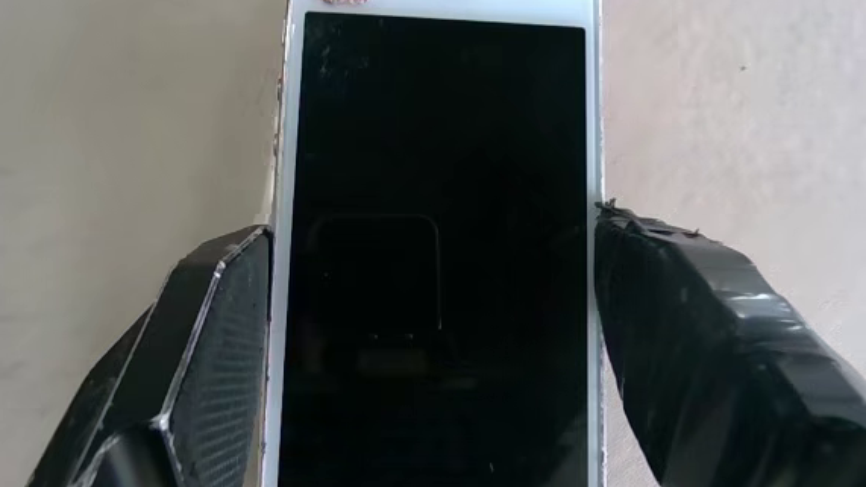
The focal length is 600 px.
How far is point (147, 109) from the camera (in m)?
0.127
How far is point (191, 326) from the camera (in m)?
0.066
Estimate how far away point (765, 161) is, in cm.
13.9
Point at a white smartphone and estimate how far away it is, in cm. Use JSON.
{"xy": [436, 398], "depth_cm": 9.5}
